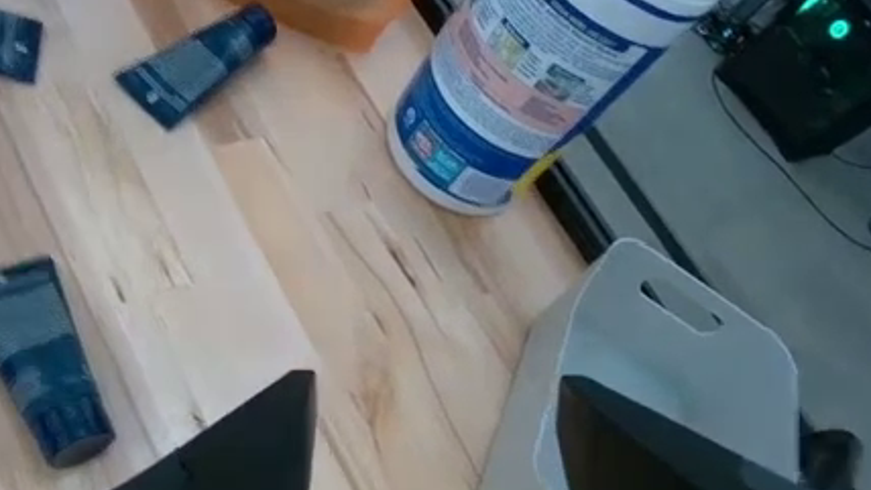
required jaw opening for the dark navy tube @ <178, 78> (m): 0.037
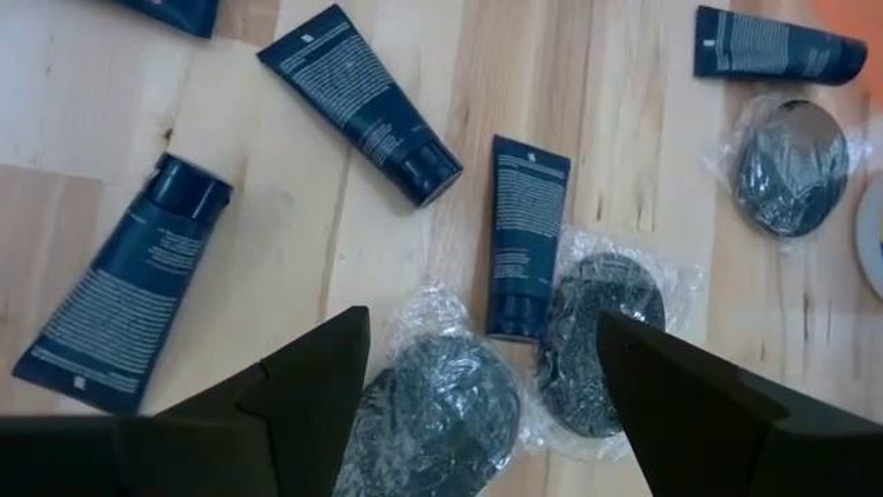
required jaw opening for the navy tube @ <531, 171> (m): 0.033
